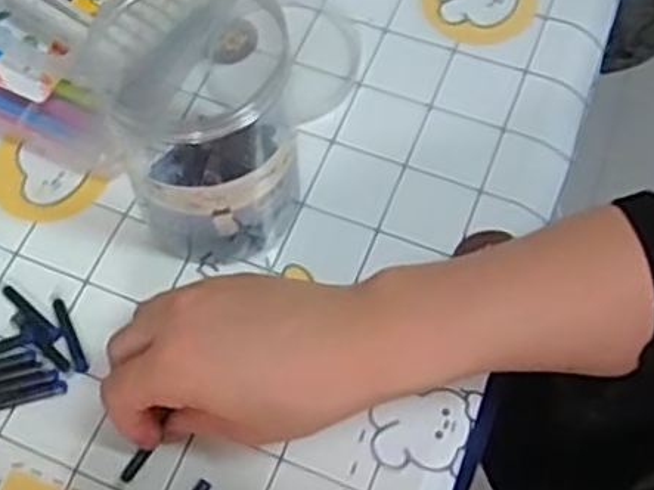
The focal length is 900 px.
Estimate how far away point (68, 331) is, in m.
0.506
